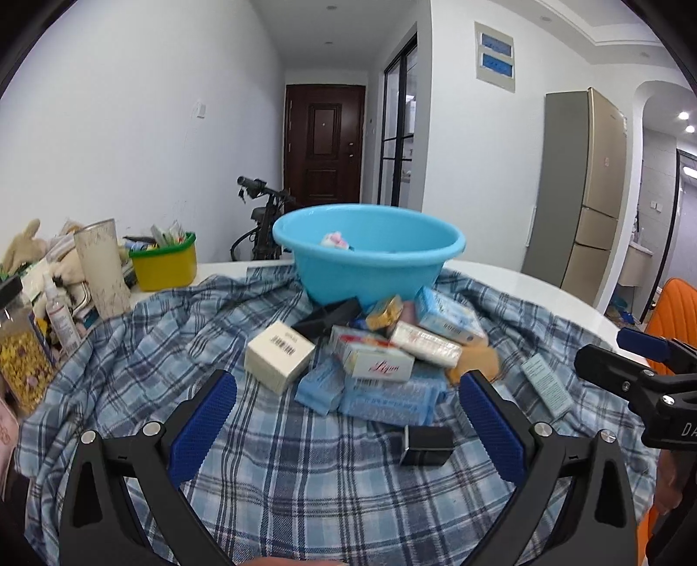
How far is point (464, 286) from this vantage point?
431mm

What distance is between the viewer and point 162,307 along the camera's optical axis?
0.348 m

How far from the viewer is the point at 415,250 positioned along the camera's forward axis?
504 millimetres

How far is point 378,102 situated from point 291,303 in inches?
133.24

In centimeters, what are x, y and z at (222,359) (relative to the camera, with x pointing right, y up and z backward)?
(-14.2, -7.4, -27.4)

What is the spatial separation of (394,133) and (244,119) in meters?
1.520

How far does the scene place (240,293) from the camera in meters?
0.398

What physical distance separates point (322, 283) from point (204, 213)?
4.046ft

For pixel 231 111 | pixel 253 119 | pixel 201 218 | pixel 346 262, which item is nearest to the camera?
pixel 346 262

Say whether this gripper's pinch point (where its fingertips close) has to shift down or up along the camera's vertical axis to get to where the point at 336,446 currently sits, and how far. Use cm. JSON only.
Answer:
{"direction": "down", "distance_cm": 9.9}

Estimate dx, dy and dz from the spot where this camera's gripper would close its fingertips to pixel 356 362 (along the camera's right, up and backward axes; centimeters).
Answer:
(0.7, -2.1, -8.2)

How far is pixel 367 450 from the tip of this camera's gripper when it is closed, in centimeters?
12.7

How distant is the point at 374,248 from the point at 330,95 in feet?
13.006

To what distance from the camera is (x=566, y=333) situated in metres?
0.336

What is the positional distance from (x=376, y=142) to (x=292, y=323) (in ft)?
10.851

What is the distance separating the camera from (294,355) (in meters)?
0.252

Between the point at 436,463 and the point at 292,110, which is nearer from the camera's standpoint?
the point at 436,463

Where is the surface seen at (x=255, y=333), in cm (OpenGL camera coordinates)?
(-12.0, -5.1, -32.8)

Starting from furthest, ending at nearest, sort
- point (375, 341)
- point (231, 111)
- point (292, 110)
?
point (292, 110) > point (231, 111) > point (375, 341)

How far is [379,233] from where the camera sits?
541 mm

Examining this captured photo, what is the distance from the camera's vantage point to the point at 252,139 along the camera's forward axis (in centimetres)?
197.1

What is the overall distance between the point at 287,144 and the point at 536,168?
11.197 ft

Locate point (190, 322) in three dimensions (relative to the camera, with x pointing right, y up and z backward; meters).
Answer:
(-0.220, -0.039, -0.325)

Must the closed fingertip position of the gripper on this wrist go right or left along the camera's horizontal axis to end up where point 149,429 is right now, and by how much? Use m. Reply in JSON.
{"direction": "left", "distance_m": 0.062}

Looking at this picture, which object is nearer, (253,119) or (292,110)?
(253,119)

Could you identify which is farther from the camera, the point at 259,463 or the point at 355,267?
the point at 355,267

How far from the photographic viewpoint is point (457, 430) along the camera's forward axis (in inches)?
8.72
